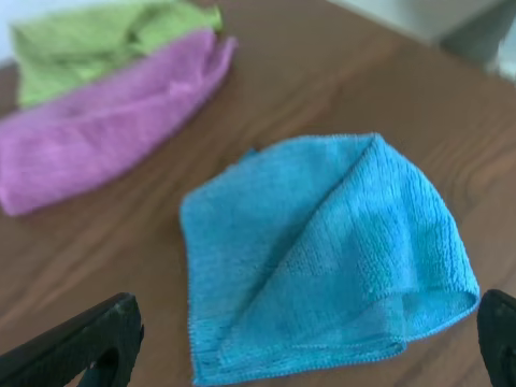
Is the purple cloth near <67, 144> closer to the right or left edge of the photo? left
If the image were mirrored left to right before planning, on which side, right or left, would the lime-green cloth near <74, 44> appear? right
